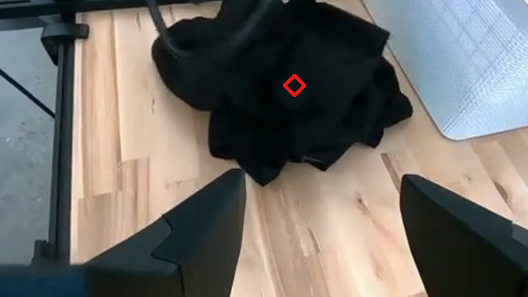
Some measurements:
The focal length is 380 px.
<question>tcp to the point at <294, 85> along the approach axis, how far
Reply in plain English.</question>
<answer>Looks like 286 millimetres.</answer>
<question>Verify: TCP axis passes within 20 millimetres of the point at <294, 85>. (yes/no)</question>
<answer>No.</answer>
